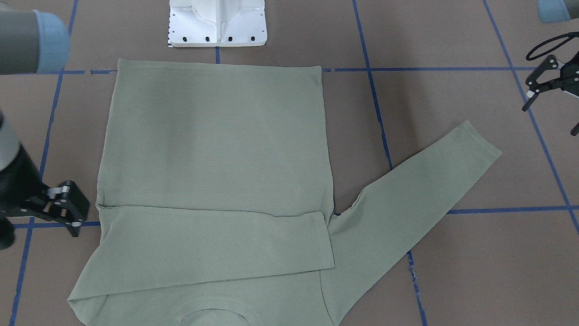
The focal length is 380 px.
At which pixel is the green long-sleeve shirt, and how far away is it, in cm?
(223, 241), 80.8 cm
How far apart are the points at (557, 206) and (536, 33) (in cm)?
54.3
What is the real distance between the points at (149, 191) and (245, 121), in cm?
28.3
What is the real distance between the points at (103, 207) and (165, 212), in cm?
13.0
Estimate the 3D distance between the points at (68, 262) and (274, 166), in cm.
48.2
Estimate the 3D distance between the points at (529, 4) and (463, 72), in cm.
37.3
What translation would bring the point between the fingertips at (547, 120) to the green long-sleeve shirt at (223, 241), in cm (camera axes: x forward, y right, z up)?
7.5, -62.3, -24.5
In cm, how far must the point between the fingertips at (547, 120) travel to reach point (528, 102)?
5.1
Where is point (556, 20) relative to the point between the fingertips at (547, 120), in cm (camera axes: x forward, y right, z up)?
1.1, 2.6, 19.5
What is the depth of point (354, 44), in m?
1.06
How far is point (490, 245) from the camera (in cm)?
83.9
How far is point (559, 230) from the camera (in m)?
0.86
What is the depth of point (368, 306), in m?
0.77
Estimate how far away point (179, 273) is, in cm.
77.7
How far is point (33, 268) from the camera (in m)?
0.78
